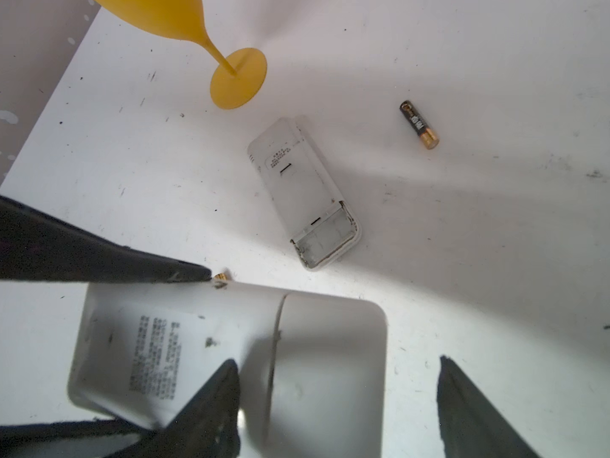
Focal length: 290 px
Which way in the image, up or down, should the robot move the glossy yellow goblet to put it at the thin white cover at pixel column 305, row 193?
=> down
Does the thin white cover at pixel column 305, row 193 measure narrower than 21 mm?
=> nope
